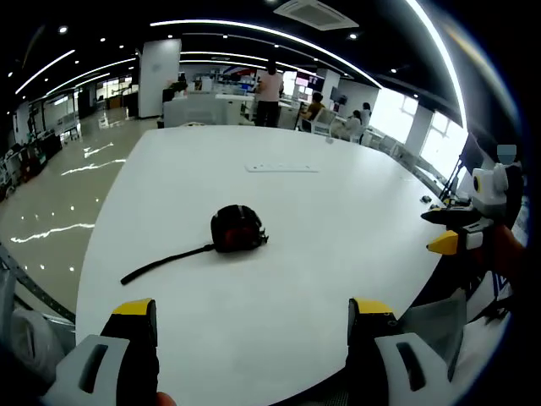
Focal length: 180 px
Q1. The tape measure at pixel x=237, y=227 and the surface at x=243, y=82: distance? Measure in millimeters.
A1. 6330mm.

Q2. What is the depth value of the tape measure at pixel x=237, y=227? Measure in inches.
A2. 11.4in.

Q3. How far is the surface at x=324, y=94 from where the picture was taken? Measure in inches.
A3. 137.1in.

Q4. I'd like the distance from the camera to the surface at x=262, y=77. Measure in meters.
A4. 2.408m.

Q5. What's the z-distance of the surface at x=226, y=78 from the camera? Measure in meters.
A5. 4.716m.

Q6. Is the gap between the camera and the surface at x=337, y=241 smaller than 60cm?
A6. Yep.

